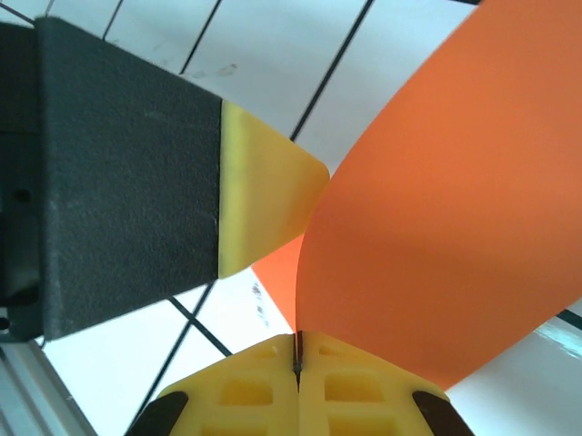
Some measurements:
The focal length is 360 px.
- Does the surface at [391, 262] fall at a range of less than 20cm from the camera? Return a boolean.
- true
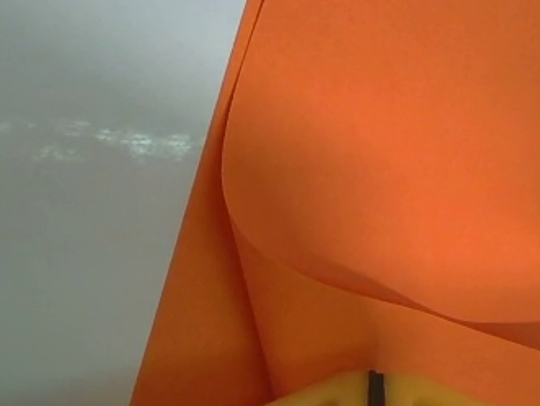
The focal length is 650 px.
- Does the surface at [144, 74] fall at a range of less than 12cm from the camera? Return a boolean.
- true
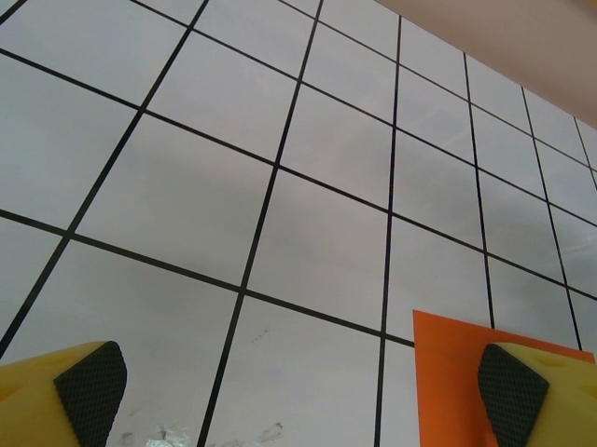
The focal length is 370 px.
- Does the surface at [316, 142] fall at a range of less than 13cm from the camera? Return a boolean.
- false
